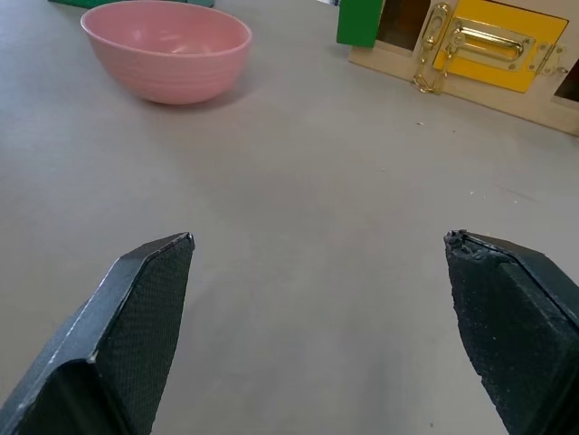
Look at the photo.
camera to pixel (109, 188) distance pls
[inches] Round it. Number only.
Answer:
9
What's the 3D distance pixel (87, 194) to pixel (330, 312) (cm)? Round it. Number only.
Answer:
16
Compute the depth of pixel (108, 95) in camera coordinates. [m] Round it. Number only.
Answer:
0.30
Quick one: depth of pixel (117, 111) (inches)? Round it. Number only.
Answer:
11
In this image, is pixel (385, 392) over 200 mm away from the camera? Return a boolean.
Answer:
false
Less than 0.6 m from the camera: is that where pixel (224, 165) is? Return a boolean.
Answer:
true
